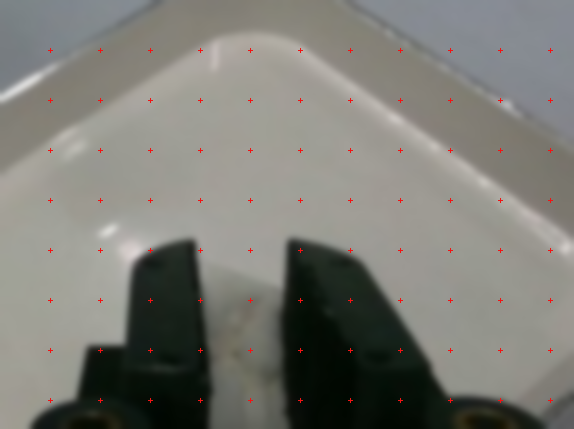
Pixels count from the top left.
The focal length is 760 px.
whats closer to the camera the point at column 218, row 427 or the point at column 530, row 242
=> the point at column 218, row 427
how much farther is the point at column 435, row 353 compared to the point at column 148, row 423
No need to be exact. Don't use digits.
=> ten centimetres
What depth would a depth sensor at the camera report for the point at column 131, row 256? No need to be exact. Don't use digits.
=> nineteen centimetres
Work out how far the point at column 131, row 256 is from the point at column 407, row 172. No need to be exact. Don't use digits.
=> seven centimetres
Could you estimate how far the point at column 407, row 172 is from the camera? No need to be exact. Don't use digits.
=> twenty centimetres
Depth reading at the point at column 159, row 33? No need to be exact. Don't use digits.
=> twenty-two centimetres
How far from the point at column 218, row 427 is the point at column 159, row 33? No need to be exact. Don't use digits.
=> fifteen centimetres
